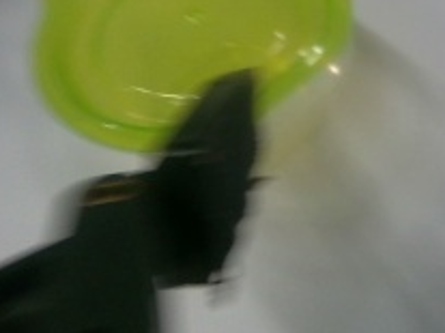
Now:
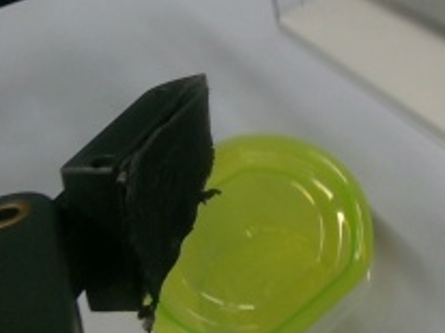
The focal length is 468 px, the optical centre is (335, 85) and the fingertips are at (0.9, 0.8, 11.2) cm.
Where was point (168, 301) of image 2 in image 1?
[88, 93]
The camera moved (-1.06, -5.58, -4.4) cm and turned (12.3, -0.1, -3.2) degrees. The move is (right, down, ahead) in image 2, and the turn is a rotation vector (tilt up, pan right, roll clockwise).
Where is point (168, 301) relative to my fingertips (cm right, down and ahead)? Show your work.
Same point in image 1: (88, 93)
Lens distortion: small
Without the rotation = (88, 93) rotated by (-12.3, 0.1, 3.2) degrees = (80, 181)
Parallax in y = 181 - 301 = -120 px
Pixels from centre = 181 - 85 = 96 px
Depth = (focal length · move down - pixels from centre · move ahead) / parallax = (468 · (-5.58) - 96 · (-4.4)) / (-120) = (-2611.44 - (-422.4)) / (-120) = -2189.04 / (-120) = 18.2 cm
Right of the camera = (x - centre x) · depth / focal length = (168 - 335) · 18.2 / 468 = -6.5 cm
Down from the camera = (y - centre y) · depth / focal length = (301 - 85) · 18.2 / 468 = 8.4 cm
From the fingertips = (right, down, depth) - fingertips = (-6.5, 8.4, 18.2) - (0.9, 0.8, 11.2) = (-7.4, 7.6, 7.0) cm
Between the fingers? no
